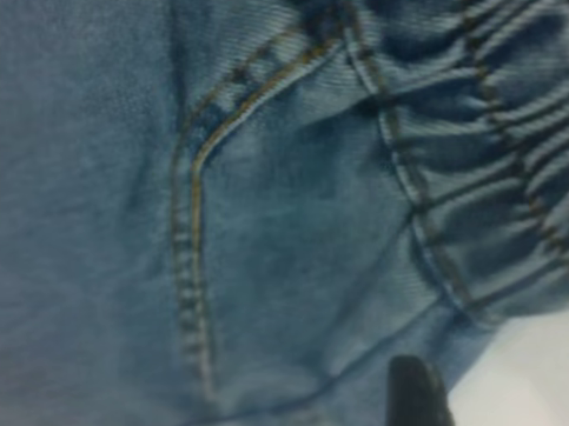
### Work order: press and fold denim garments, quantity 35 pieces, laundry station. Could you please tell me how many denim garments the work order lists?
35 pieces

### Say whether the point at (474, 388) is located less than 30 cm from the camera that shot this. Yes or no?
Yes.

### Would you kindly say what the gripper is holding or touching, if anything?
A dark fingertip at the bottom edge appears to be over or against the fabric, but it isn't clear whether it is touching or holding it.

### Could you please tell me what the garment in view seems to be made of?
It seems to be made of blue denim.

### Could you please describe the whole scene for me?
The photo is a slightly blurry close-up of a blue garment that fills most of the view, with a curved, stitched pocket edge near the middle and a gathered band at the upper right. A pale surface shows at the lower right, and a dark fingertip-like shape pokes in from the bottom edge.

